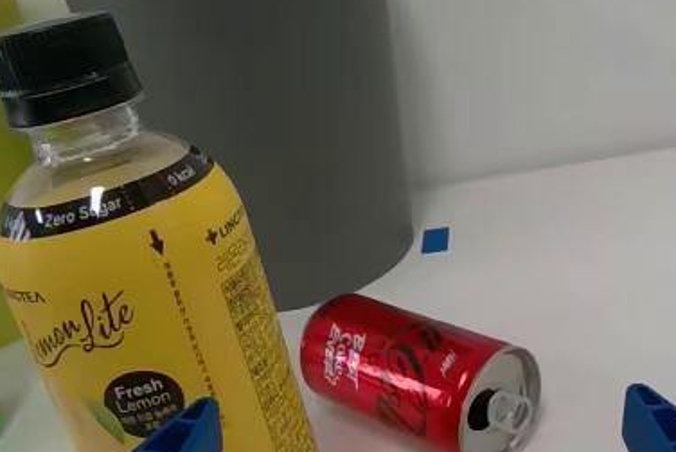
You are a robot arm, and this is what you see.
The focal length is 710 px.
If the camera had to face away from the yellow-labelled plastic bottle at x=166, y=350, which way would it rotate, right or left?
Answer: right
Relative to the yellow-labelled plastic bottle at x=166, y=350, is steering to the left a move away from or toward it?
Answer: toward
